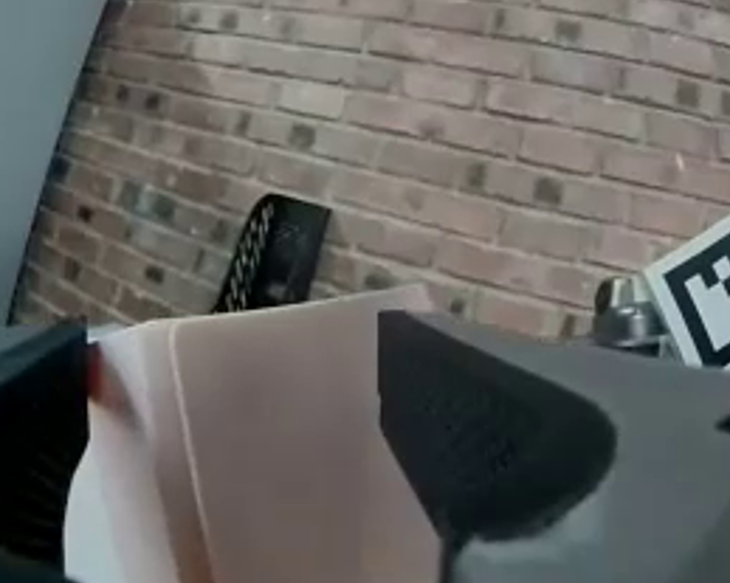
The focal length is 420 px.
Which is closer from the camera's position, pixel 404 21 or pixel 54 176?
pixel 404 21

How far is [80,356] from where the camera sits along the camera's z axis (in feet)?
0.254

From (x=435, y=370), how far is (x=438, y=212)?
0.547 meters

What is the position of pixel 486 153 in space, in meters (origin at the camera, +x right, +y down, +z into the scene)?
(0.177, -0.182, 0.597)

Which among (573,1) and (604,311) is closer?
(604,311)

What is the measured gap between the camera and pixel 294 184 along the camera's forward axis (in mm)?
628

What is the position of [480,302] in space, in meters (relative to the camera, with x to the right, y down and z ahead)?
(0.158, 0.019, 0.631)

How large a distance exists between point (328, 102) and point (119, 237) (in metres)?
0.436

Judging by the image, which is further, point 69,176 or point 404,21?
point 69,176

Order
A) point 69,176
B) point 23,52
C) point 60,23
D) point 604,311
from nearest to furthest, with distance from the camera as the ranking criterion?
point 604,311 < point 23,52 < point 60,23 < point 69,176

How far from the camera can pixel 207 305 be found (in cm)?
67.1

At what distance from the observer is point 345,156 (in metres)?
0.614

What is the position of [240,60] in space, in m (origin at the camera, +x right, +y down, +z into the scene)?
(-0.191, -0.370, 0.602)

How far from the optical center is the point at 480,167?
1.965 ft

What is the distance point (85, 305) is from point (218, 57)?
0.523 meters

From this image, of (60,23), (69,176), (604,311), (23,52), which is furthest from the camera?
(69,176)

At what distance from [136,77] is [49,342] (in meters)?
0.761

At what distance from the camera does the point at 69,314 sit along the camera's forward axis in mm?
708

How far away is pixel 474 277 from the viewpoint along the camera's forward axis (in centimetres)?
62.5

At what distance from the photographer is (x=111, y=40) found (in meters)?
0.615

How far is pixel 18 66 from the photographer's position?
1.421ft

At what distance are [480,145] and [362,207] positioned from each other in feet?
0.622
